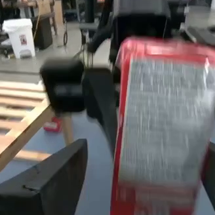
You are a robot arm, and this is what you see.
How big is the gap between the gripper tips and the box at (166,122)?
roughly 2.9 cm
